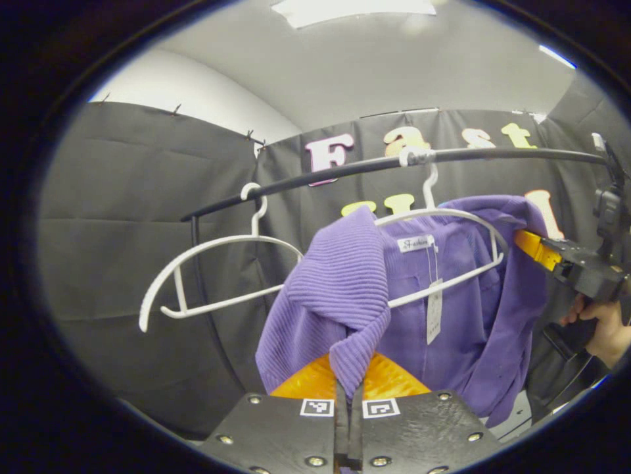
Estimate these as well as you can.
Is the black rail near (x=501, y=153) nearer the camera than point (x=286, y=254), or is it the reverse? -> the black rail near (x=501, y=153)
Distance of the purple ribbed garment near (x=344, y=277) from the lens? -> around 13.0 cm
Measure the purple ribbed garment near (x=344, y=277) to the black rail near (x=501, y=153), straight line. -> around 28.5 cm
Pick the farther one: point (x=255, y=382) or point (x=464, y=248). -> point (x=255, y=382)
